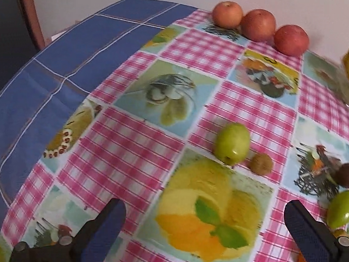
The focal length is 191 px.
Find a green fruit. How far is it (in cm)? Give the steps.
Position in the image: (232, 143)
Edges: (225, 164), (239, 123)
Size in pixels = √((239 - 225)² + (164 - 123)²) = 43 px
True size ≈ 4.6 cm
Distance from the camera = focal length · true size / size in pixels = 191 · 4.6 / 43 = 20.4 cm
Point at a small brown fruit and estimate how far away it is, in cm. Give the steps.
Position in the image: (261, 163)
Edges: (255, 174), (267, 154)
Size in pixels = √((267 - 255)² + (174 - 154)²) = 23 px
True size ≈ 2.5 cm
Distance from the camera = focal length · true size / size in pixels = 191 · 2.5 / 23 = 20.8 cm
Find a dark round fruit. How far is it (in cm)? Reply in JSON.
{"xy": [348, 175], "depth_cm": 19.6}
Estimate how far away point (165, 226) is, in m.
0.174
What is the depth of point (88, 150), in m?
0.202
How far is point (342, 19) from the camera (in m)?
0.279
